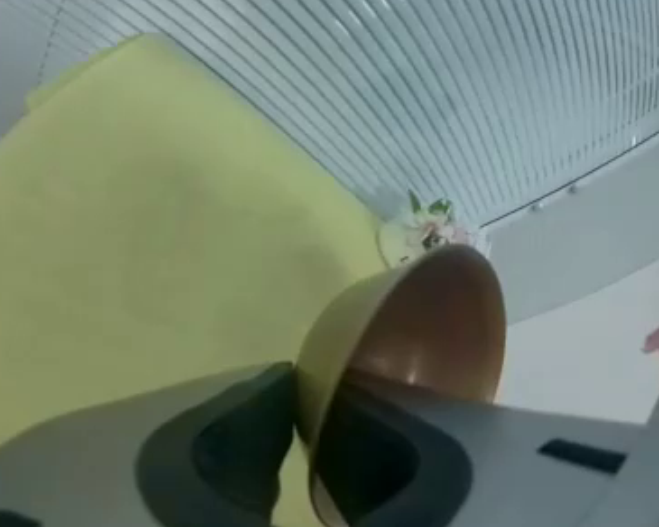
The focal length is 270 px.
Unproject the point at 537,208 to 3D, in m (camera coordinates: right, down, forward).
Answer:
(0.514, -0.122, 0.593)

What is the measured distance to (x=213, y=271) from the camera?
0.21 m

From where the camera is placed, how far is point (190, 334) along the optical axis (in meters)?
0.17

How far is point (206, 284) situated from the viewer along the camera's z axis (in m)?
0.20

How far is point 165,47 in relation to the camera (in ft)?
0.81

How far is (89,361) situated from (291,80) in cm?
41.0

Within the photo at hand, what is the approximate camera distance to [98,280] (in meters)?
0.13

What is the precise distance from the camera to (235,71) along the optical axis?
0.32 metres

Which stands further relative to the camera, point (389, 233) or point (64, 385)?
point (389, 233)

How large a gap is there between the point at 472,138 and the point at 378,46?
248 mm

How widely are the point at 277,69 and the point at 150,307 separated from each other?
35.9cm

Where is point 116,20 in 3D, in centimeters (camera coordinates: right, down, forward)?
(-29.0, -33.9, 22.1)

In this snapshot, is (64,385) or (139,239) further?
(139,239)

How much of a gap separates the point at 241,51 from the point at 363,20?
6.88 inches

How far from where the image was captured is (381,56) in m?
0.33

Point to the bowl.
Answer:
(419, 313)

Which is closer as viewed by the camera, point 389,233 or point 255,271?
point 255,271

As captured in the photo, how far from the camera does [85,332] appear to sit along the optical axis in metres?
0.12
